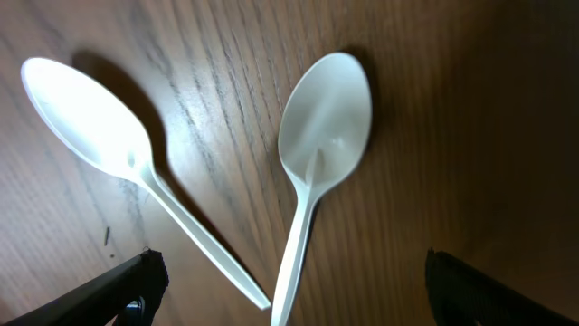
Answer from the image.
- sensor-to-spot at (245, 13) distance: 4.9 inches
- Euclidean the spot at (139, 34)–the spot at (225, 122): 2.1 inches
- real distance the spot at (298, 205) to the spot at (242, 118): 2.1 inches
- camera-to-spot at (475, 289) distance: 2.7 inches
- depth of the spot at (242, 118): 5.5 inches
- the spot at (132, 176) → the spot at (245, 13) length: 3.8 inches
